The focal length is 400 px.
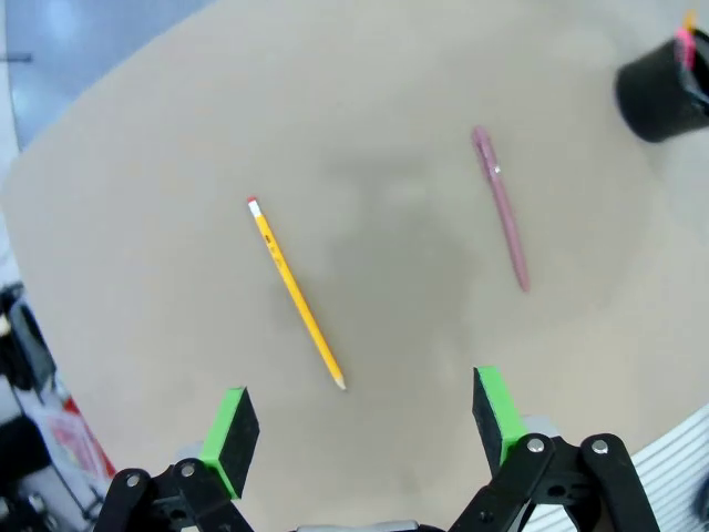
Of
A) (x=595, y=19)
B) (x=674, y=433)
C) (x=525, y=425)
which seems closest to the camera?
(x=525, y=425)

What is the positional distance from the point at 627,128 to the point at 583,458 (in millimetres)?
344

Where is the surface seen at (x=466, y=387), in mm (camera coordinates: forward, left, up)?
(339, -97, -101)

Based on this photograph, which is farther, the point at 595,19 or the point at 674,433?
the point at 674,433

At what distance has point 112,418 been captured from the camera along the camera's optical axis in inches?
14.59

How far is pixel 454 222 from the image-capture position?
323 millimetres

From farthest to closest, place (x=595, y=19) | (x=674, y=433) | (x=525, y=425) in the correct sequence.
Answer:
1. (x=674, y=433)
2. (x=595, y=19)
3. (x=525, y=425)

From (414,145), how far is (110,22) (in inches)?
68.40

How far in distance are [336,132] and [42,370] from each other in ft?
5.27

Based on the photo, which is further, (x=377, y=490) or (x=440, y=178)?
(x=377, y=490)

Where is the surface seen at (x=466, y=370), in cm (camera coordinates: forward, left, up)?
(33.7, -9.6, -8.5)

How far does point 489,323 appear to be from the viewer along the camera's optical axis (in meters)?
0.33

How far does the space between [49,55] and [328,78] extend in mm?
1921

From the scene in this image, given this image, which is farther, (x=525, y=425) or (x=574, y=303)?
(x=574, y=303)

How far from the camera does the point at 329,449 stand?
35.5cm

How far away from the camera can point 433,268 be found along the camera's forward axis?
328 mm

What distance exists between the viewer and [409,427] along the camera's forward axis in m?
0.35

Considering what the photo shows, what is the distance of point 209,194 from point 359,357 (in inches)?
7.63

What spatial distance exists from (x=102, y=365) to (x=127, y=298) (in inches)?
3.48

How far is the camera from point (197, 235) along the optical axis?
1.109 ft

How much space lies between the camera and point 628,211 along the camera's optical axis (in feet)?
1.01

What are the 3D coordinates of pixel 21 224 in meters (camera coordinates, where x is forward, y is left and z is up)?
(0.352, 0.396, 0.058)

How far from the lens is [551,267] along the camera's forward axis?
32.1cm
